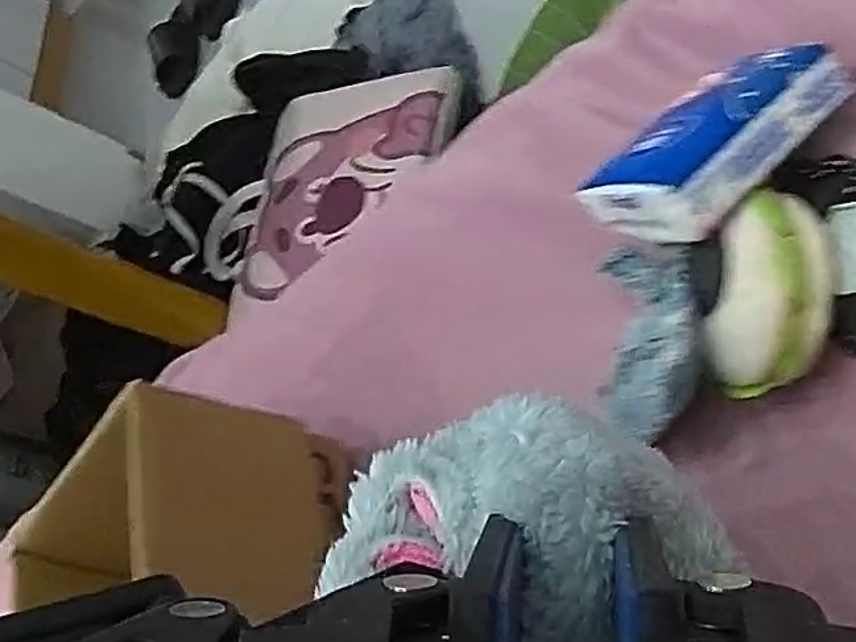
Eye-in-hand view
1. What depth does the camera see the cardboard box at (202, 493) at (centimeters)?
Around 31cm
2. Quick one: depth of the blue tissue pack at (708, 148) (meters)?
Around 0.25m
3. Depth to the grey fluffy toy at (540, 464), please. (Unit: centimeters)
Around 14cm
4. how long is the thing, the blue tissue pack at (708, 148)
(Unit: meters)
Around 0.08m
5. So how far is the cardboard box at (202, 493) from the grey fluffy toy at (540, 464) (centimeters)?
Around 21cm
